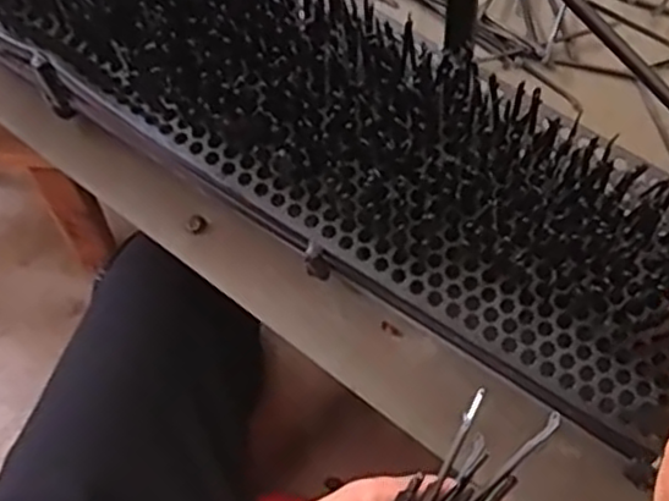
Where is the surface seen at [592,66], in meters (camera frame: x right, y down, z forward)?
(0.186, -0.132, 0.536)

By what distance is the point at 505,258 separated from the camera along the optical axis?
1.396ft

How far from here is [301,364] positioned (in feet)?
3.25

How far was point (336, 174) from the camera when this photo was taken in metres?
0.46

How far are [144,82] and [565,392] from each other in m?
0.31

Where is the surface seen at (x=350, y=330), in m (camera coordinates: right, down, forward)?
(0.012, 0.051, 0.515)

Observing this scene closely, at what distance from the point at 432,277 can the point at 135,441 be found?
0.24 meters

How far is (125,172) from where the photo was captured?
1.908 feet

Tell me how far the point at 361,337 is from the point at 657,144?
0.24 m

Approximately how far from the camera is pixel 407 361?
502 millimetres

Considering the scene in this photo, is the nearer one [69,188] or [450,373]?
[450,373]

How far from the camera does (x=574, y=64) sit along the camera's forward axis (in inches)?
21.12

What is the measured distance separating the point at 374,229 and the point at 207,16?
0.495 ft

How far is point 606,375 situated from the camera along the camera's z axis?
15.75 inches

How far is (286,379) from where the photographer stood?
994 millimetres

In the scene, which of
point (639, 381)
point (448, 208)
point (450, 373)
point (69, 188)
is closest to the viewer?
point (639, 381)

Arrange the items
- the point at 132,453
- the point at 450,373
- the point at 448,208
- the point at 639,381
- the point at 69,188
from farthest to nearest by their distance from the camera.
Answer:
the point at 69,188 > the point at 132,453 > the point at 450,373 > the point at 448,208 > the point at 639,381

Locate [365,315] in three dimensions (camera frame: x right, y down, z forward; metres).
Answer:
(0.022, 0.042, 0.515)

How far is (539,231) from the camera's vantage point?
422 mm

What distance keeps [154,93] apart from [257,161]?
0.273 feet

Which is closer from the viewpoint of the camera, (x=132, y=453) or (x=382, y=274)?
(x=382, y=274)

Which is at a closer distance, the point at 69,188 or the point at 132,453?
the point at 132,453

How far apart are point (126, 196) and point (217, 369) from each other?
136 millimetres
